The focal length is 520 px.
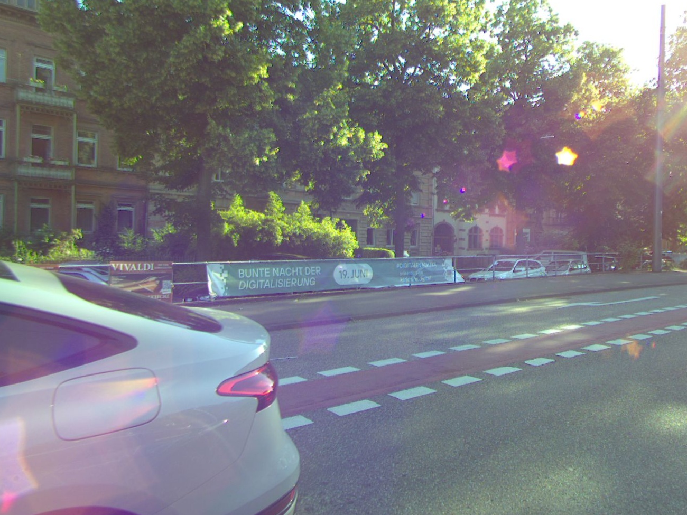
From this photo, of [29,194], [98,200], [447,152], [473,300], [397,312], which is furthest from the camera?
[98,200]

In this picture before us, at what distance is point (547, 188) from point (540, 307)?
20.6 m

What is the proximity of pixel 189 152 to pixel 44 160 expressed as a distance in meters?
11.3

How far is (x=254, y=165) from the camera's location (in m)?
15.0

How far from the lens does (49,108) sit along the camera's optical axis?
27111 millimetres

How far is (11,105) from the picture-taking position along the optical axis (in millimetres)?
27312

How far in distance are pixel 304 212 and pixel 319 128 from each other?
13.8m

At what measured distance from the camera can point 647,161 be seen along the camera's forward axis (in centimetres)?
3555

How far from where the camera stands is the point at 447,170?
2395 centimetres

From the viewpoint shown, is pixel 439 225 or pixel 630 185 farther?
pixel 439 225

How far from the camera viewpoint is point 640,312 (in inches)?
425

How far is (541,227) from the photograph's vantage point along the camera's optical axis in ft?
191

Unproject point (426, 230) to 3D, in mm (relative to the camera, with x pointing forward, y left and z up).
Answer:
(46749, -7555, 2347)

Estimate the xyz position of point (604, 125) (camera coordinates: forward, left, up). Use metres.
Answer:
(30.93, -16.04, 7.77)

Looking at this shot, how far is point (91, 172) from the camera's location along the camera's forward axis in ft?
97.6

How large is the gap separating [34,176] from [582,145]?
3319cm

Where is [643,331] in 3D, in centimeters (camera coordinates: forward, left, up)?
(852, -502, -120)

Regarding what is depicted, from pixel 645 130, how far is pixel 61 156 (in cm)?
3604

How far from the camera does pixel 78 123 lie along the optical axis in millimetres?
29218

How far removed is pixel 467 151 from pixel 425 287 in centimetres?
1095

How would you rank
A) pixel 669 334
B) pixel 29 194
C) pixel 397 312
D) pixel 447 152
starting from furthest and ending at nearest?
1. pixel 29 194
2. pixel 447 152
3. pixel 397 312
4. pixel 669 334

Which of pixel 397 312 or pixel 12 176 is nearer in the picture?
pixel 397 312

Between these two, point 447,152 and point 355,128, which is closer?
point 355,128
